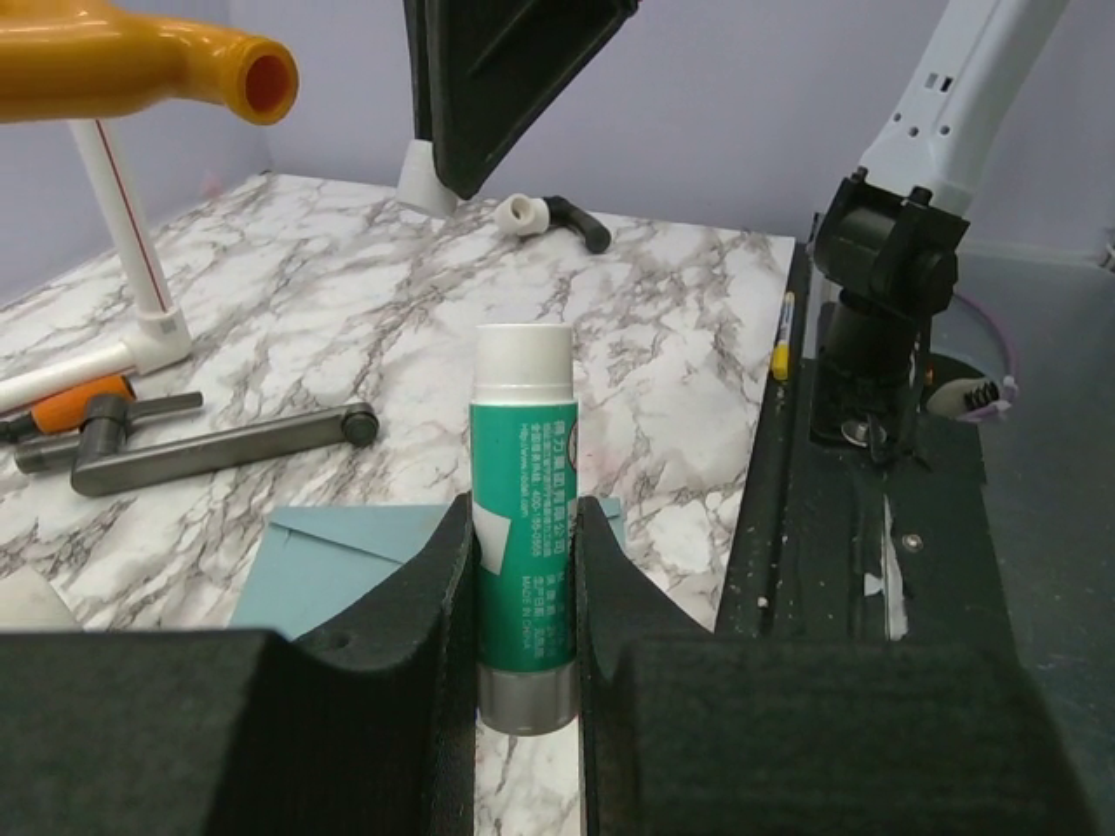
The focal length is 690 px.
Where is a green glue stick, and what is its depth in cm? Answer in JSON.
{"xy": [525, 408], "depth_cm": 11.5}
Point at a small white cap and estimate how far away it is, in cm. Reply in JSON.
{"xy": [525, 361], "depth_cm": 11.5}
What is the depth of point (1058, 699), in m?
0.033
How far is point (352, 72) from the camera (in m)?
0.846
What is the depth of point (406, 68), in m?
0.820
